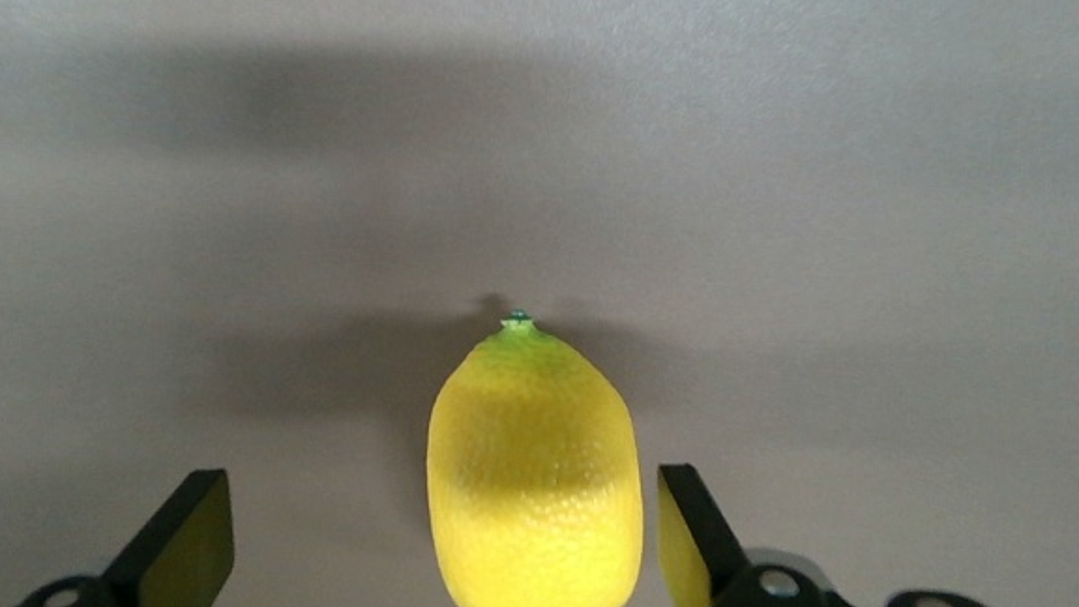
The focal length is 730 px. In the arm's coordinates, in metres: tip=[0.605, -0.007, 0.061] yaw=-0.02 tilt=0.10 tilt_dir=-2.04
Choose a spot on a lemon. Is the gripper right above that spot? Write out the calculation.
Lemon: pixel (536, 486)
Going straight down, the gripper lands at: (454, 426)
Error right in the picture ~ 0.020 m
Error up in the picture ~ -0.009 m
Picture right, in the arm's axes = (cos(yaw), sin(yaw)) = (cos(-0.02), sin(-0.02)) = (1.000, -0.020)
Picture up, in the arm's axes = (-sin(yaw), cos(yaw)) = (0.020, 1.000)
Move = error right * picture right + error up * picture up = 0.020 * (1.000, -0.020) + (-0.009) * (0.020, 1.000) = (0.020, -0.009) m
Target = tip + move = (0.605, -0.007) + (0.020, -0.009) = (0.625, -0.016) m
Length of the move = sqrt(0.020**2 + (-0.009)**2) = 0.022 m
Lined up (within 0.02 m)? 0.022 >= 0.02, so no
